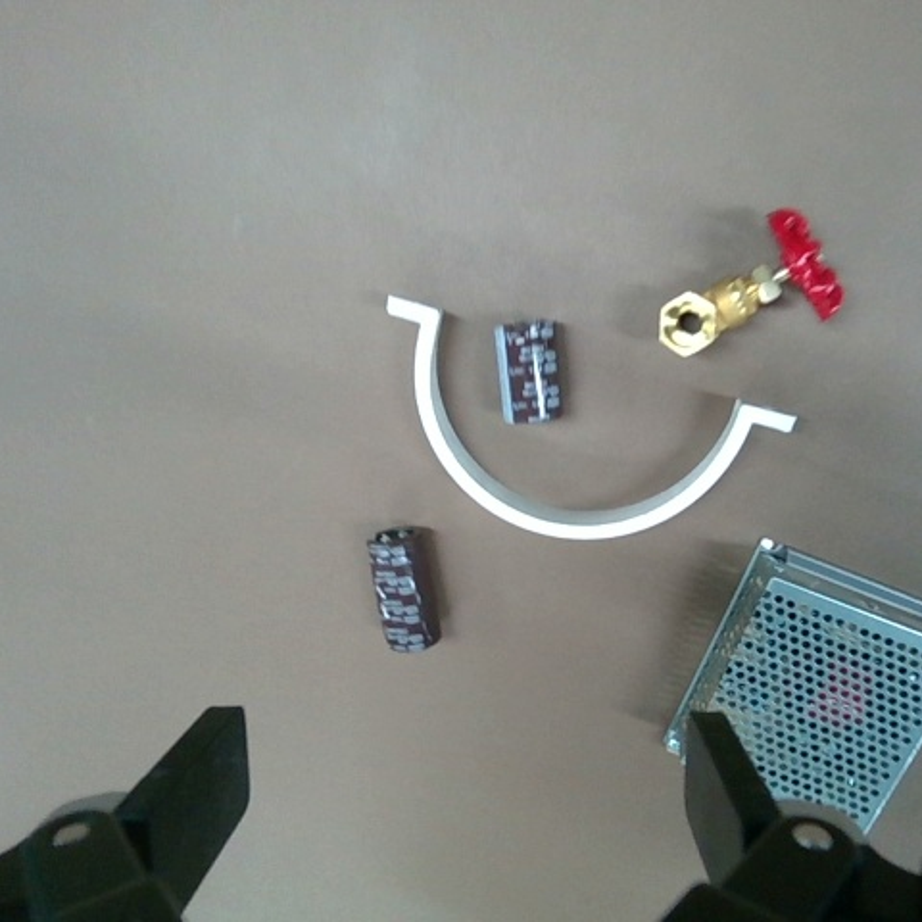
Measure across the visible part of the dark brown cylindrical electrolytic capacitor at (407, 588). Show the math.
Real size ≈ 3.1 cm
Edge pixels: (377, 594), (434, 584)
Size in pixels = √((434 - 377)² + (594 - 584)²) = 58 px
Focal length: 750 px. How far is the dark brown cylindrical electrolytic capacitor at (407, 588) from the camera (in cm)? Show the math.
Distance from the camera = focal length × real size / size in pixels = 750 × 3.1 / 58 = 40.1 cm
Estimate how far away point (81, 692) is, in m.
0.46
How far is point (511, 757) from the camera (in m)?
0.43
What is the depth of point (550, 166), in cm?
34.9
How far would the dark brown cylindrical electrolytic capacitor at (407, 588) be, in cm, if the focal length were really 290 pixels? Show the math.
Distance from the camera = focal length × real size / size in pixels = 290 × 3.1 / 58 = 15.5 cm
